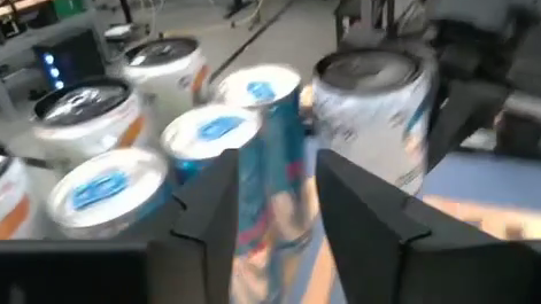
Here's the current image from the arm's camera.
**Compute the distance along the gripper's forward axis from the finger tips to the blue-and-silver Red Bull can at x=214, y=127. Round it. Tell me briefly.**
About 9cm.

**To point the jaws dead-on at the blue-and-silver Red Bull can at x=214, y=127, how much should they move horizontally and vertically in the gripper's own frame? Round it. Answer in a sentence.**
It's 3cm left and 3cm down in the gripper's frame.

